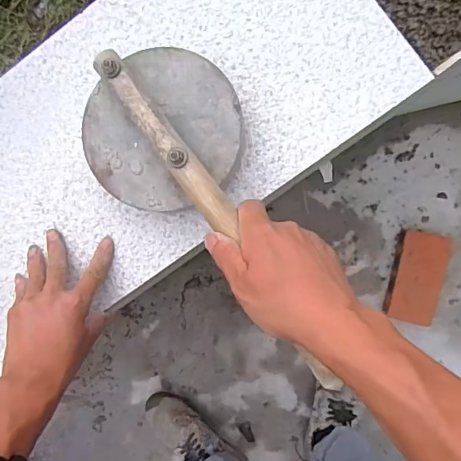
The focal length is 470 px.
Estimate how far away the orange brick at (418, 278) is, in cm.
99.4
